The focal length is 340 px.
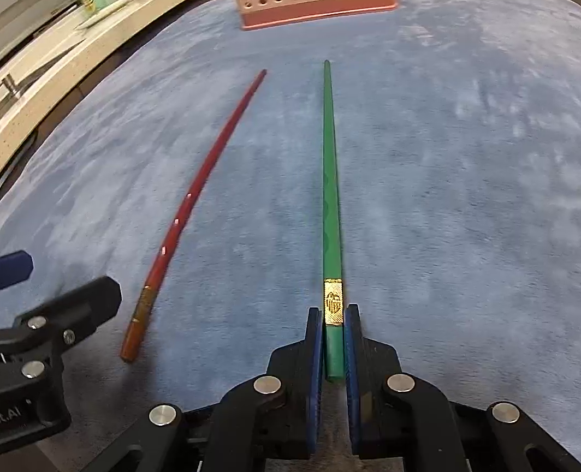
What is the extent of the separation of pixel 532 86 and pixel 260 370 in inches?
10.03

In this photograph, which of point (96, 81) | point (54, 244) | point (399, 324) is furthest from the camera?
point (96, 81)

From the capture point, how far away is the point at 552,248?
0.120 m

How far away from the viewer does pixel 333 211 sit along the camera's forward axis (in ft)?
0.520

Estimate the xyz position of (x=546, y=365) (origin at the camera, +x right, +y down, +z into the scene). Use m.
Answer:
(0.097, 0.051, 0.096)

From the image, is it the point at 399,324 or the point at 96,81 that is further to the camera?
the point at 96,81

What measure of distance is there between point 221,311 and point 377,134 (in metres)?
0.130

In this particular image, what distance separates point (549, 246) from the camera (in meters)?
0.121

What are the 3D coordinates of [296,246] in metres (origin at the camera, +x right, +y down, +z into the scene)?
(0.003, 0.005, 0.159)

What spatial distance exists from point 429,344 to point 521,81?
20.8 cm

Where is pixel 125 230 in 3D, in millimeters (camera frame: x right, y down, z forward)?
(-107, -3, 200)

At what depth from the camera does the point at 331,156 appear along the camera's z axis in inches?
7.16

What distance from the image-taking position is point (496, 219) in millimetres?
137

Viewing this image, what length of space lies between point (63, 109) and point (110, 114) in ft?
0.676

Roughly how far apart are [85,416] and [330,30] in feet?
1.214

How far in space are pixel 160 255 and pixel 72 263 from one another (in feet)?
0.284

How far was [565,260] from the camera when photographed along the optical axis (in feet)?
0.378

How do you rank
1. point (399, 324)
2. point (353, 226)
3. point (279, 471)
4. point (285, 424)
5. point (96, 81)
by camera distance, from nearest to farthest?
point (285, 424) → point (279, 471) → point (399, 324) → point (353, 226) → point (96, 81)

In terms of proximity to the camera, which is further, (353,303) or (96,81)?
(96,81)

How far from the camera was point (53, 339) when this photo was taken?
0.091 meters

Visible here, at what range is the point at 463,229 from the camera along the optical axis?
14.0 centimetres

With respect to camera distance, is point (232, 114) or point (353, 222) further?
point (232, 114)

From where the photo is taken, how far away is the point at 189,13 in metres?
0.514
